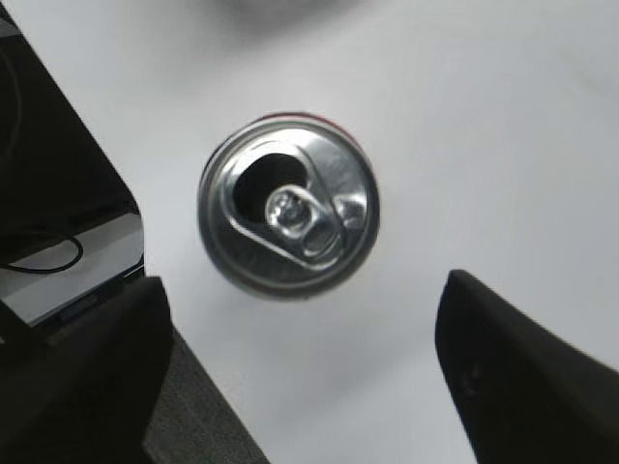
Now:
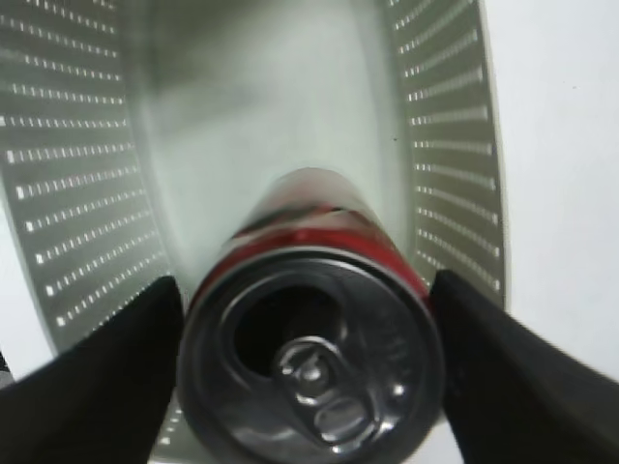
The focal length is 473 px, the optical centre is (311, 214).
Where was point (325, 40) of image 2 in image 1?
out of view
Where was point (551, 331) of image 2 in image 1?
out of view
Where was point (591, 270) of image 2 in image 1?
out of view
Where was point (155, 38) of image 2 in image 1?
out of view
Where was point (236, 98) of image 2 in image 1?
out of view
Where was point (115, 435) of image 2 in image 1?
on the gripper
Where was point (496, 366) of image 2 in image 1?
on the gripper
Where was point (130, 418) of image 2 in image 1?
on the gripper
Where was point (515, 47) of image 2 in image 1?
out of view
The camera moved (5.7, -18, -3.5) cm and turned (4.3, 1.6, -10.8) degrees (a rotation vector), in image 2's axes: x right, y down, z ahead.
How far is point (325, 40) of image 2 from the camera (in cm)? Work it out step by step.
In image 1: out of view, so can't triangulate
Depth ≈ 28.7 cm
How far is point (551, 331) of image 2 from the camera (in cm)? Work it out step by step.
In image 1: out of view, so can't triangulate
Depth ≈ 31.8 cm
